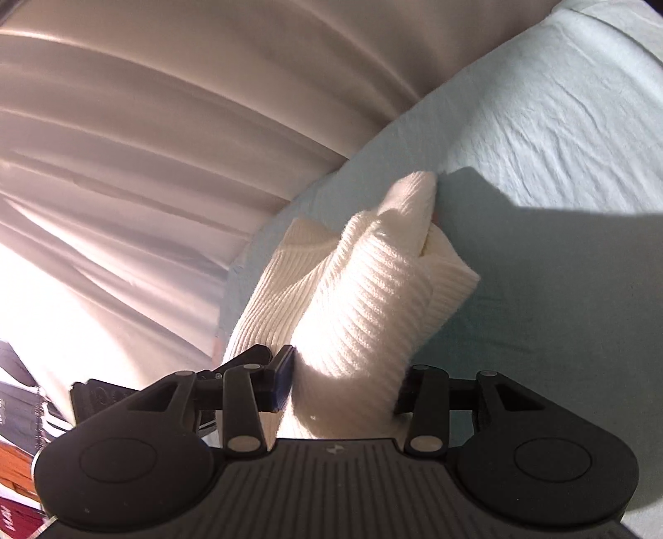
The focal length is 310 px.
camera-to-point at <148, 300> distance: 30.1 inches
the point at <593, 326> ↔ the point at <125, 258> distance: 35.7 inches
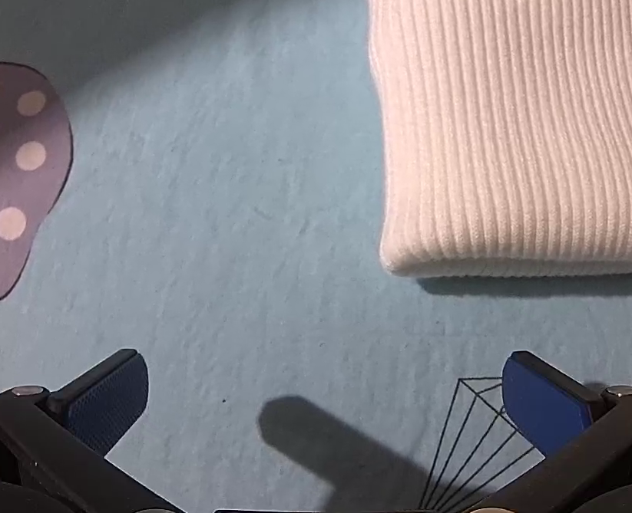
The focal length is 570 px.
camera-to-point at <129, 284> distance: 8.1 inches
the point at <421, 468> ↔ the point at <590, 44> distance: 6.7 inches
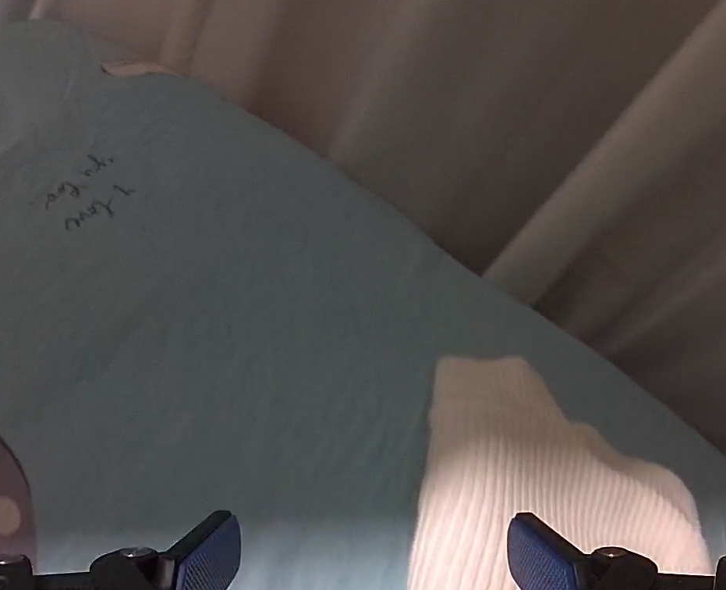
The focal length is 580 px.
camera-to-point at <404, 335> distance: 14.2 inches
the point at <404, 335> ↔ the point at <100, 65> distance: 14.8 inches
